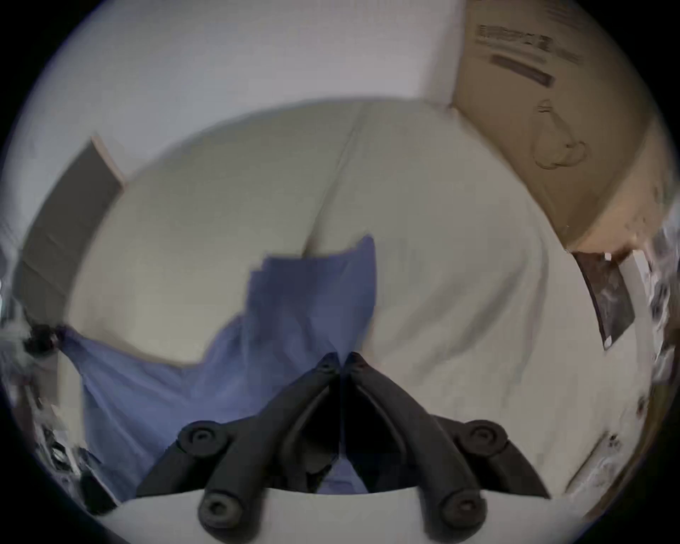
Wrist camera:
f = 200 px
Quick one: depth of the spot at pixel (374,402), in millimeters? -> The spot at pixel (374,402) sits about 65 mm away.
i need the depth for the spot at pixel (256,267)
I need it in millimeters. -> It's 198 mm away.
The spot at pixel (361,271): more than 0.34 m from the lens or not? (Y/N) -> N
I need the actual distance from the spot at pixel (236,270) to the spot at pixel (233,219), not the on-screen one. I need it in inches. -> Straight line: 3.2 in.
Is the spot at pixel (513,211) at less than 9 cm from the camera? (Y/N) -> N
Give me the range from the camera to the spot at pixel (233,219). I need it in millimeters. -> Estimated at 238 mm.
